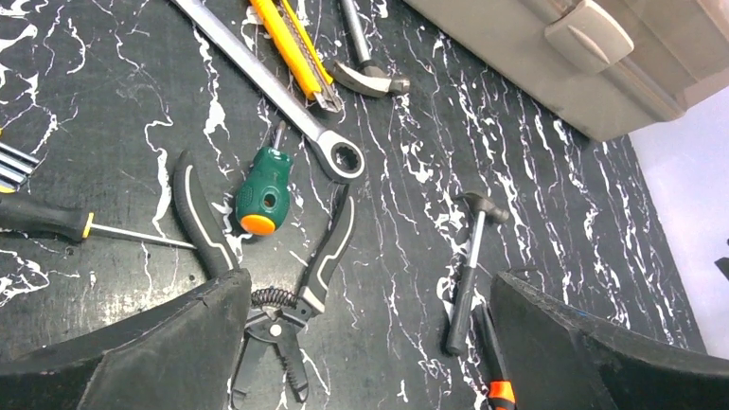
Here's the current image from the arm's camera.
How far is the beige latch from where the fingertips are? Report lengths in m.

roughly 0.433m

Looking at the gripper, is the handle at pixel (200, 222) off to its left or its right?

left

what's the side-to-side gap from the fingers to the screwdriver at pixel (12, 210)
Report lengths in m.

0.176m to the left

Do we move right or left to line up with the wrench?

left

